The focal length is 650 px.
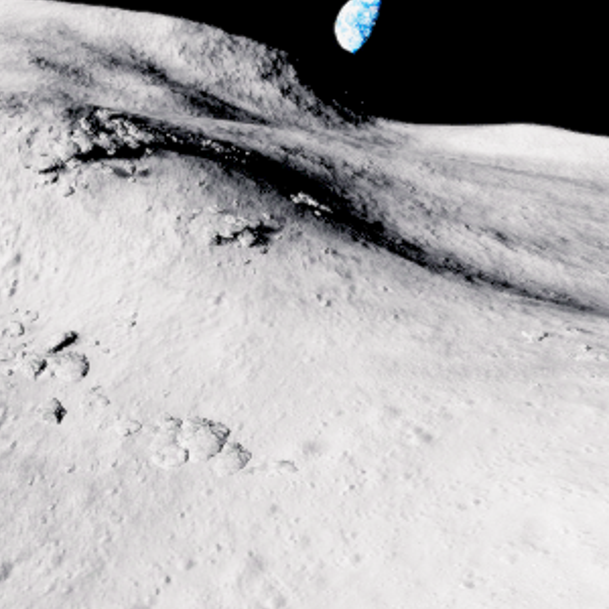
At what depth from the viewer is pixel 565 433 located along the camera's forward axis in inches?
785

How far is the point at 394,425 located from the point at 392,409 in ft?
3.68

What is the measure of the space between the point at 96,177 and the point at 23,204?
512 centimetres

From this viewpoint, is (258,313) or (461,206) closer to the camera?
(258,313)

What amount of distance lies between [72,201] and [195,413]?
20435mm

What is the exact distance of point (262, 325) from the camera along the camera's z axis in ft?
104

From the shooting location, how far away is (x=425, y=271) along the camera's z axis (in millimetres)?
41129

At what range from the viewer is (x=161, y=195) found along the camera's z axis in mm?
42124

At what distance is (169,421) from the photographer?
2555 cm

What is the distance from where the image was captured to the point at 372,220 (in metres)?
56.3

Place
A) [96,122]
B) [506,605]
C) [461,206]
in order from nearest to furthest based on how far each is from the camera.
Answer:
1. [506,605]
2. [96,122]
3. [461,206]

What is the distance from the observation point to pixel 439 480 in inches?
755

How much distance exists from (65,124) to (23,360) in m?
23.2

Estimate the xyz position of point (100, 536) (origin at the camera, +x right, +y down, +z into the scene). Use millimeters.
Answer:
(-6303, 7127, 19710)

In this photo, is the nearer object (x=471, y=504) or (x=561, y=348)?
(x=471, y=504)

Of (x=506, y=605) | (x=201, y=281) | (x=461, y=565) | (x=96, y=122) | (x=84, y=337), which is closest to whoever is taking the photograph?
(x=506, y=605)

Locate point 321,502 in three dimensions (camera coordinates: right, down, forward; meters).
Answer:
(0.46, 5.92, 19.66)

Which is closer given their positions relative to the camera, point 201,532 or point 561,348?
point 201,532

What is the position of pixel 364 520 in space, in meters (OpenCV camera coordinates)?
(1.63, 6.05, 18.47)

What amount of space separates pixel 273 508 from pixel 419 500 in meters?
4.42

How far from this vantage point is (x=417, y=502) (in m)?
18.5

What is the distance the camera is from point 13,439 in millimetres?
25097

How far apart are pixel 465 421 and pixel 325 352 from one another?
27.3 feet
